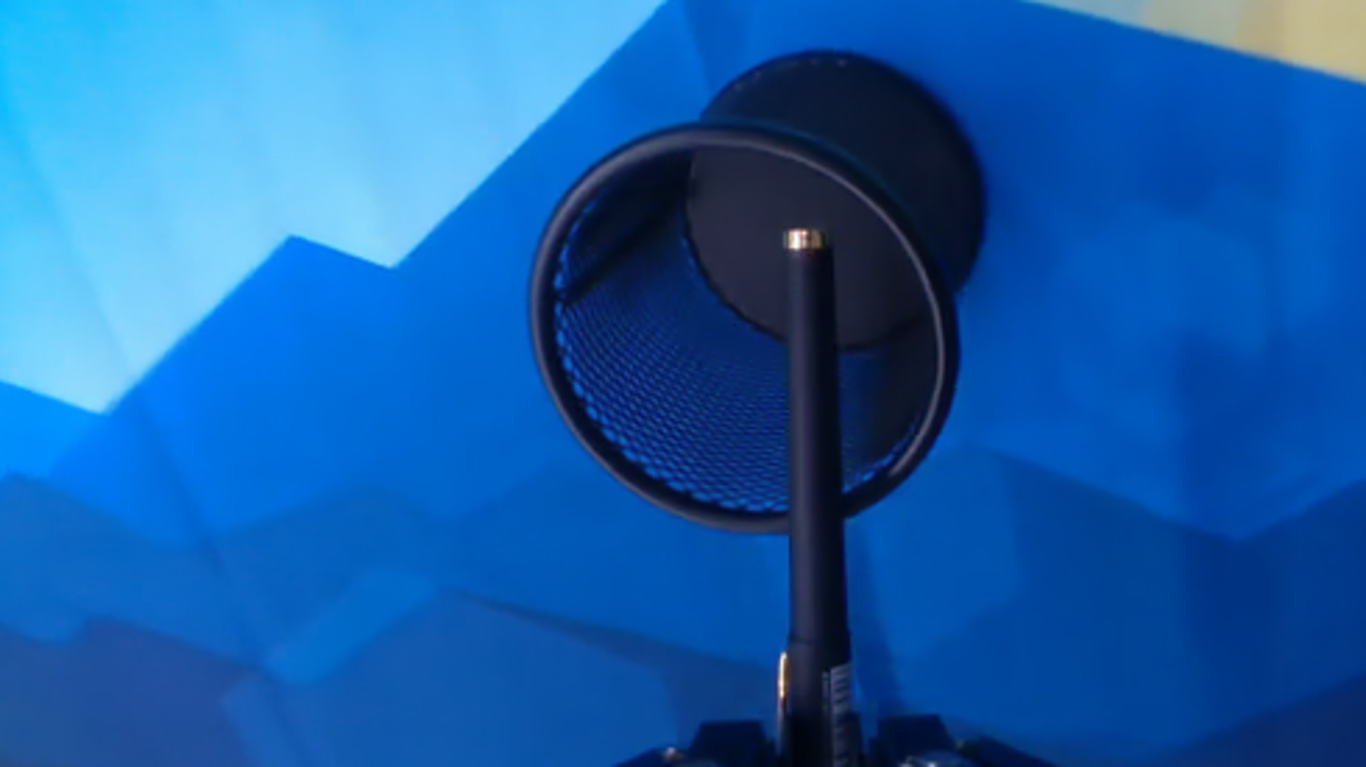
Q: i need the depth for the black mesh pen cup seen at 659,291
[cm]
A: Approximately 32.1 centimetres.
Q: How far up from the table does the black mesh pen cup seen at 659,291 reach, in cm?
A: I'd say 10.1 centimetres.
